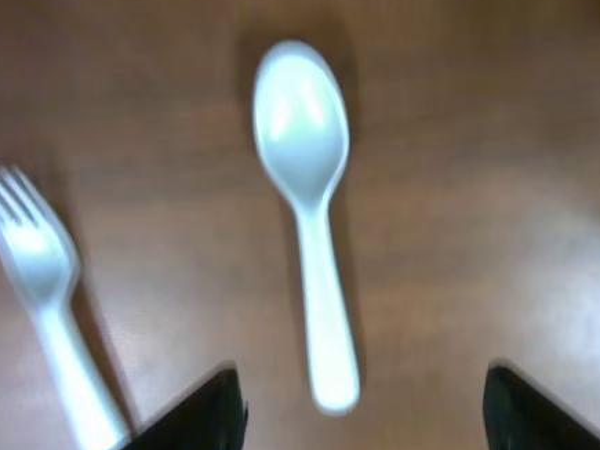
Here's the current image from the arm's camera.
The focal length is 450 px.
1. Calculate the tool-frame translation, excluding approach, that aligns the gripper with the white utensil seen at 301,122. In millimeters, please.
Move 25 mm to the left and 33 mm up.
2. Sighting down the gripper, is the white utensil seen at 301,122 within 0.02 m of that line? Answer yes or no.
No.
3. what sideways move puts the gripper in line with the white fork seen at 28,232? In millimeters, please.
Roughly 146 mm to the left.
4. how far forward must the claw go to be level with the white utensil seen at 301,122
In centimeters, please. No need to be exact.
About 10 cm, forward only.
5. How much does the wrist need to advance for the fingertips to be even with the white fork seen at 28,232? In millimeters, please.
100 mm from the fingertips.
